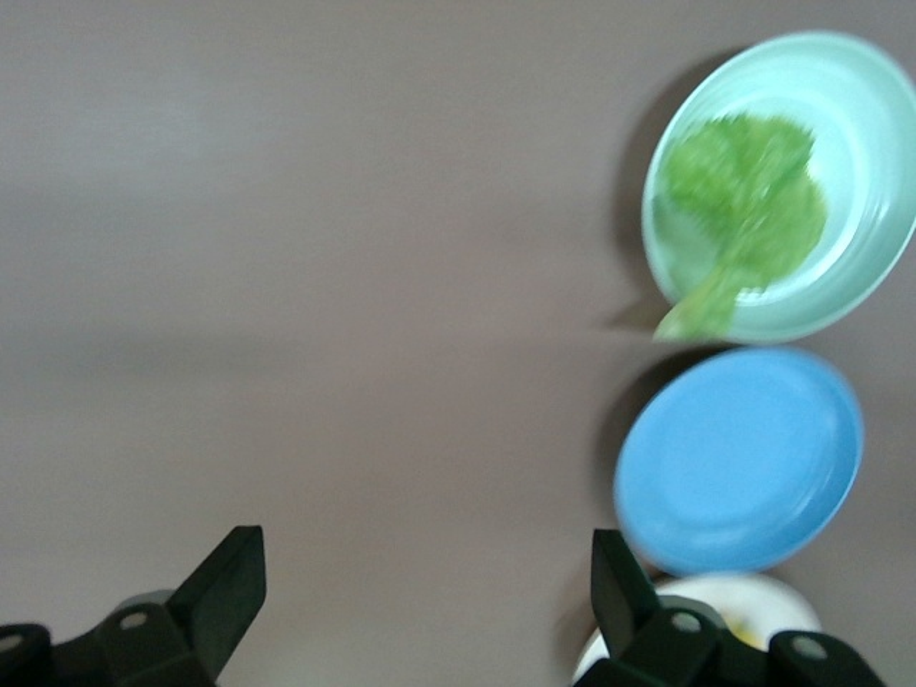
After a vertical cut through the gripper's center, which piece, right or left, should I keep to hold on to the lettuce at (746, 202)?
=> right
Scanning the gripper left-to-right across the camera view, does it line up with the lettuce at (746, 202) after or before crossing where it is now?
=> after
